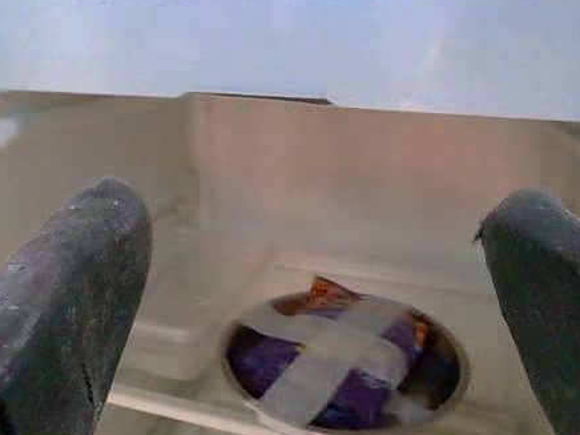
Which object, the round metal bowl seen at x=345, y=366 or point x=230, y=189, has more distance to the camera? Point x=230, y=189
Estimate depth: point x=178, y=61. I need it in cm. 24.7cm
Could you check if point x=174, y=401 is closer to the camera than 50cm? Yes
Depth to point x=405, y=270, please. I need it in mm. 505mm
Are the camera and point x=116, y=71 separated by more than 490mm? No
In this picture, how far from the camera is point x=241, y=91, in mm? 244mm
